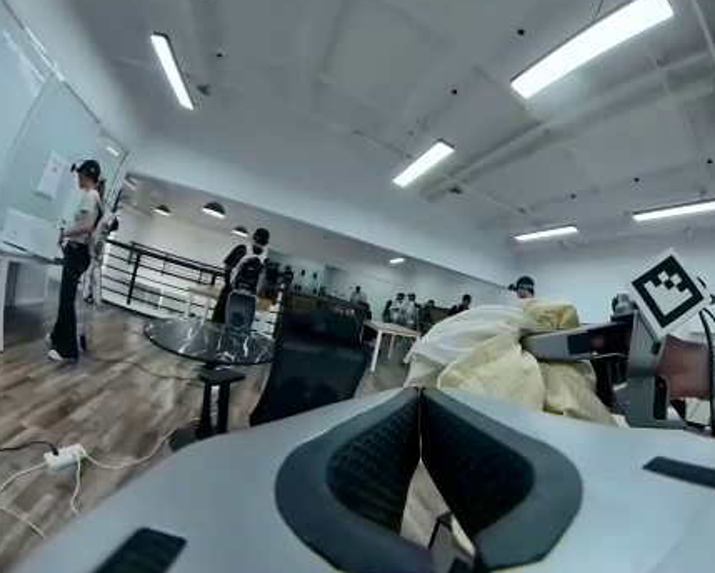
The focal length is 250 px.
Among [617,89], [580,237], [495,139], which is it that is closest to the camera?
[617,89]

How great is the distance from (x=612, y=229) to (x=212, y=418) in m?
7.164

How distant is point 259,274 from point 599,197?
5.670 meters

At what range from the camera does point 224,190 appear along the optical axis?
453.0 cm

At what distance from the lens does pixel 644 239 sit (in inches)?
119.56

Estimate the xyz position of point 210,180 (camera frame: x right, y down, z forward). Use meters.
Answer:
(-2.868, -1.922, 4.445)

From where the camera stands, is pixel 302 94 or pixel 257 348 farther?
pixel 302 94

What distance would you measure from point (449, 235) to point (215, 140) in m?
5.578

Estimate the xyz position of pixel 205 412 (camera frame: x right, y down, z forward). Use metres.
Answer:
(-1.079, 0.869, 1.628)

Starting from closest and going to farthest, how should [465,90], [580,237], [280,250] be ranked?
[465,90], [580,237], [280,250]

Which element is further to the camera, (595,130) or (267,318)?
(267,318)

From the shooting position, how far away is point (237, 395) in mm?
2603

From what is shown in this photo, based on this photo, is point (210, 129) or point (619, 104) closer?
point (619, 104)

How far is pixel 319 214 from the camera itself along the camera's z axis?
5.048 meters

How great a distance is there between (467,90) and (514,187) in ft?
7.466

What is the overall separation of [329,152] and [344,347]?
4.661m

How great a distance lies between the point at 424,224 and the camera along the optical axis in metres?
5.704

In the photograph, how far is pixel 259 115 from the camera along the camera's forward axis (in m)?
4.409

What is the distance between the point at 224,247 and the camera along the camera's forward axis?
6.896 m

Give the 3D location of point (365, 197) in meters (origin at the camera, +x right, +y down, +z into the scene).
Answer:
(0.135, -1.918, 5.271)

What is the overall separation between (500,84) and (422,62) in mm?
1059

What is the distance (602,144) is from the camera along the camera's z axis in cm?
211.6

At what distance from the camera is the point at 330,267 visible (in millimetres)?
6671
